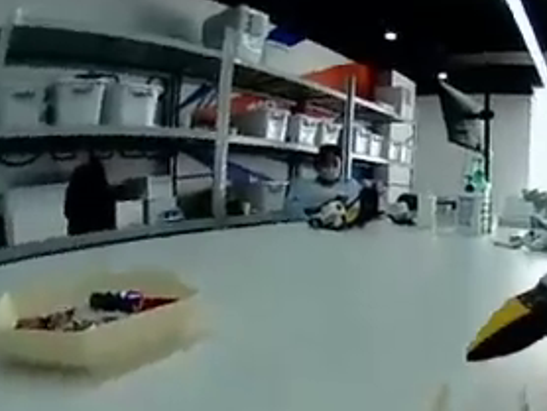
Which is farther out, the shallow beige container located at column 91, row 339 or the point at column 406, row 132? -> The point at column 406, row 132 is further.
From where the camera stands, is the point at column 530, row 138 or the point at column 124, row 170 closer? -> The closer one is the point at column 124, row 170.
Guess how far the point at column 307, row 201 is from the lens. -> Close to 257 centimeters.
Estimate the distance between the camera and the point at column 418, row 356. -> That's 27 centimeters.
how far between the shallow beige container located at column 91, row 339 and the point at column 406, row 132 -> They're about 496 centimeters apart.
What's the distance to the point at column 394, row 209 from the camera position? -> It's about 162 centimeters away.
depth of the point at column 431, row 209 -> It's roughly 136 centimeters from the lens.
